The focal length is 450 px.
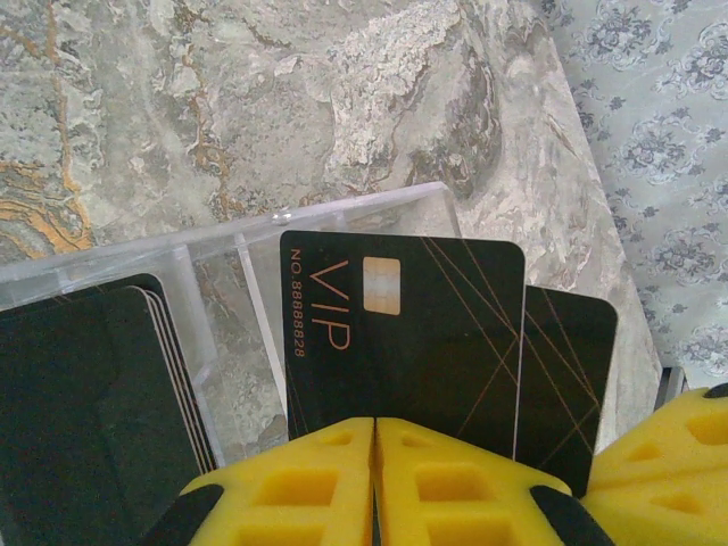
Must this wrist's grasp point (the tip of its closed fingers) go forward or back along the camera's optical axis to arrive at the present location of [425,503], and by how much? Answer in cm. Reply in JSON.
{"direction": "back", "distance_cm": 3.4}

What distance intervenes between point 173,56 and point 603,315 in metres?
0.14

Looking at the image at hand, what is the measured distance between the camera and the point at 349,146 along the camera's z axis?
0.603 ft

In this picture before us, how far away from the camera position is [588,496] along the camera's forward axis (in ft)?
0.23

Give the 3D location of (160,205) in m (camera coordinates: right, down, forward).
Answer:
(-0.060, -0.020, 0.127)

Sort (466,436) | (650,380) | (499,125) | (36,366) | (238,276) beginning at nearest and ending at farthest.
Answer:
1. (466,436)
2. (36,366)
3. (238,276)
4. (499,125)
5. (650,380)

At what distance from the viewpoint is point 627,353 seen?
0.39 meters

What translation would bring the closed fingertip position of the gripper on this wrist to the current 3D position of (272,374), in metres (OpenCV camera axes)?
(-0.033, -0.002, 0.052)

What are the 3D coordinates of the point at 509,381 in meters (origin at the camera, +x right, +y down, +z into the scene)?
(0.022, 0.017, 0.072)

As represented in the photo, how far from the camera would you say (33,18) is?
11.1 centimetres

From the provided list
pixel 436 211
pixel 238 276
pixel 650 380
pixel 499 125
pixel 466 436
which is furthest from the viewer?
pixel 650 380

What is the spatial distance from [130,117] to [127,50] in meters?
0.02

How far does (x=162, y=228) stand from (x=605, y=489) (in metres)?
0.12

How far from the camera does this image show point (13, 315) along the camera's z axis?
97 millimetres

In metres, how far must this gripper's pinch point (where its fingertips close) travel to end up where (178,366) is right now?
0.06

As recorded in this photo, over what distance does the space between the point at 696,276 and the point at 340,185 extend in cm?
44.5

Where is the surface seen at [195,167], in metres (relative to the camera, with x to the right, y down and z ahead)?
(-0.053, -0.032, 0.136)

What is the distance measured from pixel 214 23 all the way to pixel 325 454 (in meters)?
0.14

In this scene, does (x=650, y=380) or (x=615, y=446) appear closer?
(x=615, y=446)

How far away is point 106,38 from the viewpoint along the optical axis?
123mm

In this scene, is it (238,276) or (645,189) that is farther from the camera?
(645,189)

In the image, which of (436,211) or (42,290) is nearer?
(42,290)

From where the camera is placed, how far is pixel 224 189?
0.466 ft

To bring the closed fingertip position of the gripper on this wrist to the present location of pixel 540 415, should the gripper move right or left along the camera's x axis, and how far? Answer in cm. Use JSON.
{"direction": "right", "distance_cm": 2.5}

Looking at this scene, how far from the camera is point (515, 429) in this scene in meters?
0.07

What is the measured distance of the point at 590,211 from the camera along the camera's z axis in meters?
0.37

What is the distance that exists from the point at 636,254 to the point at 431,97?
14.42 inches
